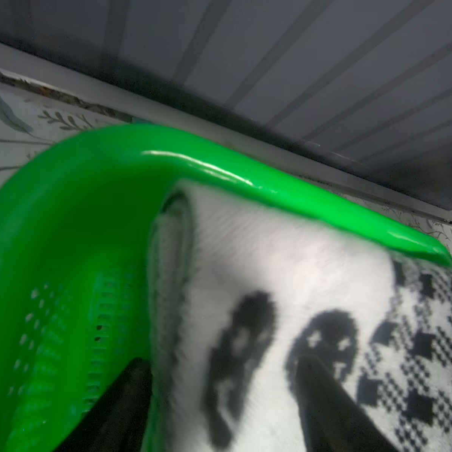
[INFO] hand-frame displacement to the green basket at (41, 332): left 7.2 centimetres, up 0.6 centimetres and forward 1.1 centimetres
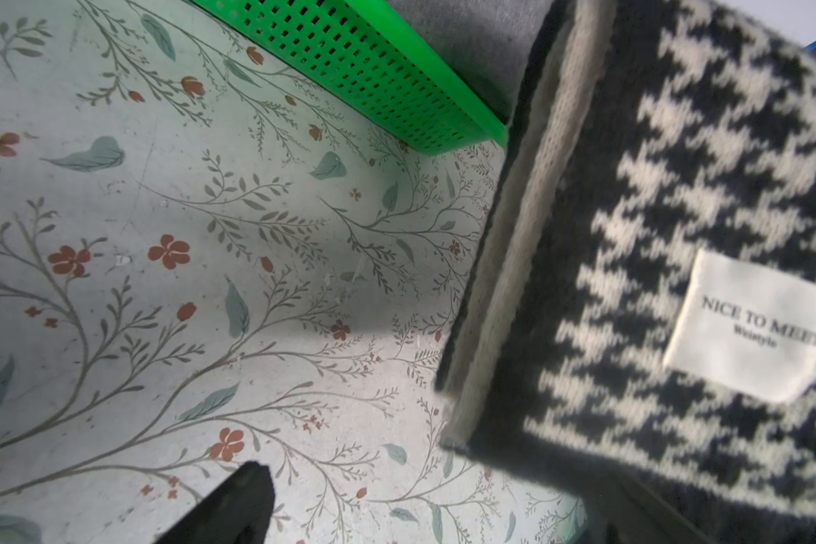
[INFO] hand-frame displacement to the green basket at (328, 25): left 5.8 centimetres, up 12.4 centimetres and forward 18.8 centimetres
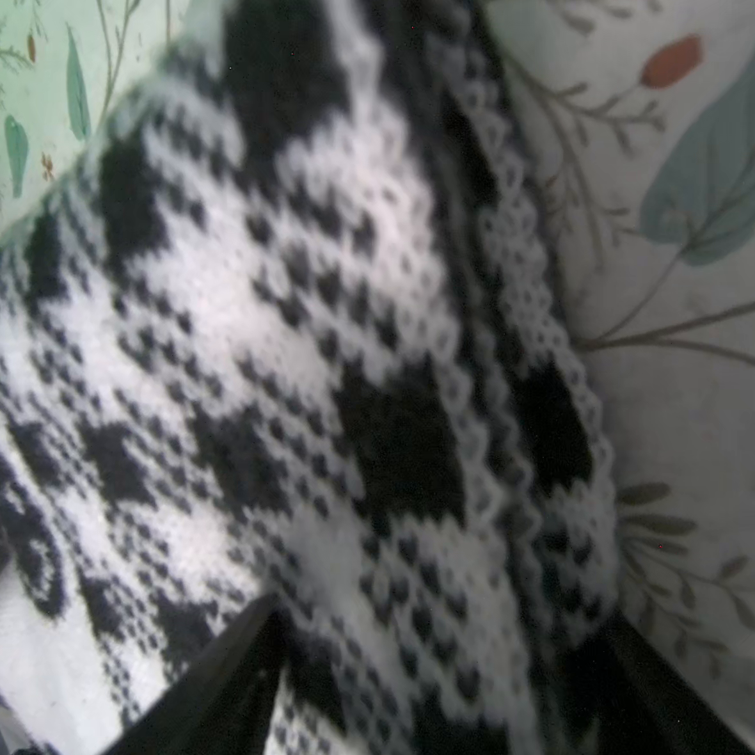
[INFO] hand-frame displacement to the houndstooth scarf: left 3.2 centimetres, up 5.6 centimetres and forward 0.0 centimetres
